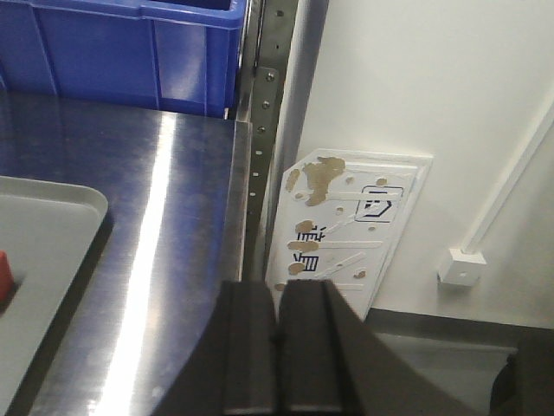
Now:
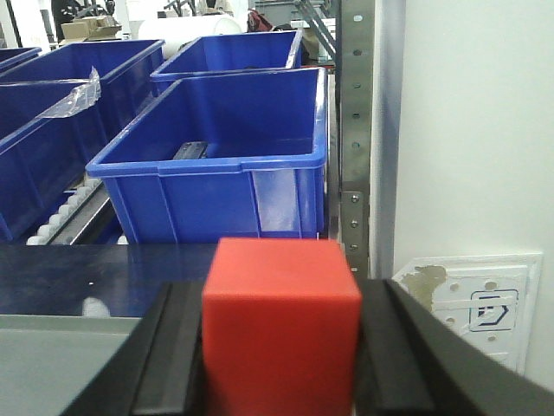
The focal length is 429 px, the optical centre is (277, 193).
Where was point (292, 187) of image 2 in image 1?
[201, 49]
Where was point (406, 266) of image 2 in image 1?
[309, 155]
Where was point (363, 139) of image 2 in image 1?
[288, 9]
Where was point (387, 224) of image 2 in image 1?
[298, 111]
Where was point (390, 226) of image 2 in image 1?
[301, 113]
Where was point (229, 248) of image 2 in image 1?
moved
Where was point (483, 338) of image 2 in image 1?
[364, 228]
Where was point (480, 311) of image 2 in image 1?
[367, 204]
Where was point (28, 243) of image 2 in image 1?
out of view
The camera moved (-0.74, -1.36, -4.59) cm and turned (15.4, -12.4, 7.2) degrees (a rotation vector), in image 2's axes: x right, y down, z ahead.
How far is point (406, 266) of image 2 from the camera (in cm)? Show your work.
In image 1: (309, 155)
Lens distortion: small
Without the rotation = (309, 155) rotated by (-15.4, 12.4, -7.2) degrees = (409, 262)
Shift in y = 262 - 266 = -4 px, too small to triangulate
Estimated depth ≈ 84.7 cm
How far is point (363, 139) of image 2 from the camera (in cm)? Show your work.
In image 1: (288, 9)
Lens distortion: small
Without the rotation = (288, 9) rotated by (-15.4, 12.4, -7.2) degrees = (364, 126)
Shift in y = 126 - 139 = -13 px
Pixels from centre = 126 - 193 = -67 px
Depth = (focal length × move down - pixels from centre × move ahead) / shift = (429 × (-1.36) - (-67) × (-4.59)) / (-13) = (-583.44 - 307.53) / (-13) = -890.97 / (-13) = 68.5 cm
